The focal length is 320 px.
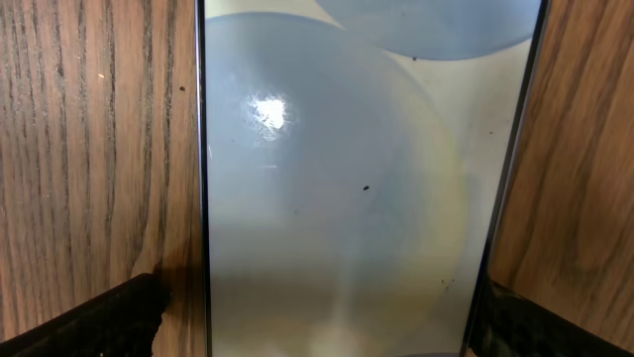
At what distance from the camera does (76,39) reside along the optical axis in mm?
79

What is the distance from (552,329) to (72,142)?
122mm

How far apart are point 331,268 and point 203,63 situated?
0.066 m

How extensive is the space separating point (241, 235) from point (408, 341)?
63 millimetres

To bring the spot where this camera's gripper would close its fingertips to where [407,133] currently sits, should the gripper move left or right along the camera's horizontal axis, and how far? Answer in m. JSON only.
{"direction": "right", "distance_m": 0.025}

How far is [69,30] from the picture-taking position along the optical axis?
0.079 meters

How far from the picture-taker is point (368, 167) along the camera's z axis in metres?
0.088

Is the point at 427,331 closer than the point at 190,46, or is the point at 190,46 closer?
the point at 190,46

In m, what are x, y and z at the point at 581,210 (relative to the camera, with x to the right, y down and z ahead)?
(0.075, 0.009, 0.091)

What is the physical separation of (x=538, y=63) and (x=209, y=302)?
0.113 metres

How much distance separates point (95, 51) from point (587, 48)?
0.123 m

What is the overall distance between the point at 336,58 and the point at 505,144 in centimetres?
5.1

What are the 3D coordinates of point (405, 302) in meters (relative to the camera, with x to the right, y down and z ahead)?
(0.027, 0.038, 0.099)

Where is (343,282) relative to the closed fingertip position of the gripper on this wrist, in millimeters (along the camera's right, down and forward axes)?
(9, -3, 1)

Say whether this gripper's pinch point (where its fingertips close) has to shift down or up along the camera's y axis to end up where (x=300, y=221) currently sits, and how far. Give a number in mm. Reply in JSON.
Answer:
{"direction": "up", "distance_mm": 22}

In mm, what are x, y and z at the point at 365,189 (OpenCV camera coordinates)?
(13, 3, 89)

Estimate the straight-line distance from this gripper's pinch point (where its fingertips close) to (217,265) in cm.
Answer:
3.0

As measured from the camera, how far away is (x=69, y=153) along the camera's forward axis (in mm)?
87

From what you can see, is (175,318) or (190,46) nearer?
(190,46)

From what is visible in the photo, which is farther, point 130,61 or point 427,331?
point 427,331

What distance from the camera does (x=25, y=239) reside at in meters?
0.094

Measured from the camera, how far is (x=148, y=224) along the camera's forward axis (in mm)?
92

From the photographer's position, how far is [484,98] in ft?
0.274

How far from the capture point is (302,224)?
0.091 meters

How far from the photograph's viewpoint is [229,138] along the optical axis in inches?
3.35
